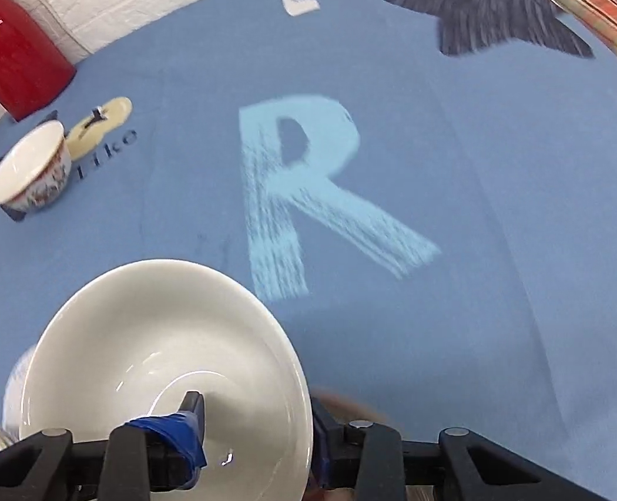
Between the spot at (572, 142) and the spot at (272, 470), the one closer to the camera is the spot at (272, 470).
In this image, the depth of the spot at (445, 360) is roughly 9 in.
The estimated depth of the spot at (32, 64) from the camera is 21 in.
